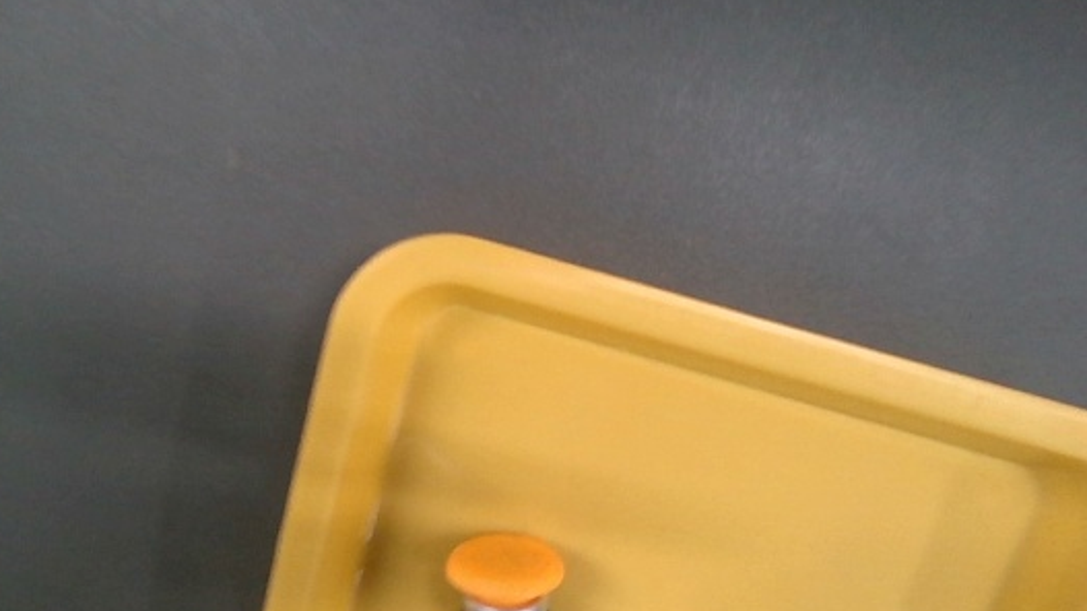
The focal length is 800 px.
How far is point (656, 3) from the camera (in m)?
0.245
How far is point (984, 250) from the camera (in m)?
0.251
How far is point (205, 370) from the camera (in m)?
0.280
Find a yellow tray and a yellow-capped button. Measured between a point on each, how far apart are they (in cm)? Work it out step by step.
Yellow tray: at (768, 498), depth ≈ 27.2 cm
Yellow-capped button: at (508, 568), depth ≈ 26.0 cm
Offset in the image plane ≈ 9.2 cm
Depth offset = 27.2 - 26.0 = 1.2 cm
Straight-line distance = sqrt(offset in the image plane^2 + depth offset^2) = sqrt(9.2^2 + 1.2^2) = 9.3 cm
